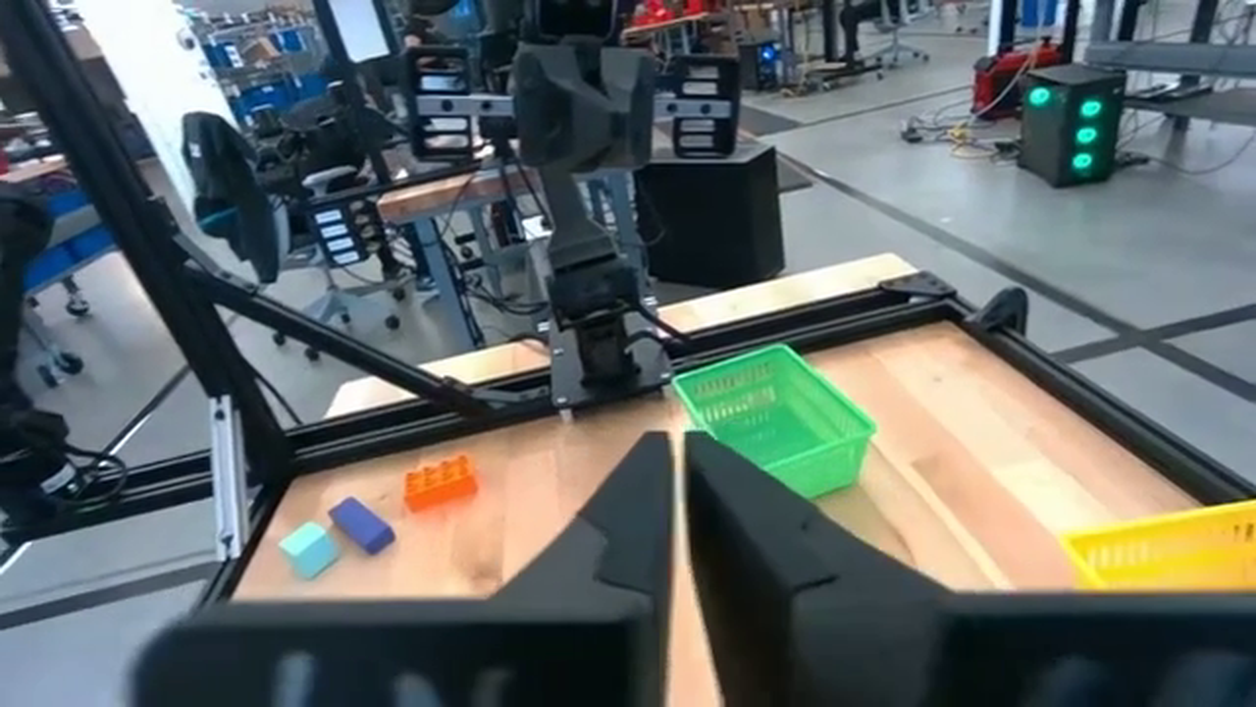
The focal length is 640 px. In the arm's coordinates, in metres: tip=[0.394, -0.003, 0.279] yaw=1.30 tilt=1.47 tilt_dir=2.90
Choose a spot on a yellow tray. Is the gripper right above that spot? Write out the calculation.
Yellow tray: at (1184, 550)
Where the gripper would land: below the image
Offset right in the image ≈ 0.251 m
Offset up in the image ≈ 0.172 m
Image right, in the arm's axes = (cos(yaw), sin(yaw)) = (cos(1.30), sin(1.30)) = (0.267, 0.964)
Image up, in the arm's axes = (-sin(yaw), cos(yaw)) = (-0.964, 0.267)
Move = offset right × image right + offset up × image up = 0.251 × (0.267, 0.964) + 0.172 × (-0.964, 0.267) = (-0.099, 0.288) m
New position = tip + move = (0.394, -0.003) + (-0.099, 0.288) = (0.295, 0.285) m
Length of the move = √((-0.099)² + 0.288²) = 0.305 m
Lined up (within 0.02 m)? 0.305 ≥ 0.02, so no
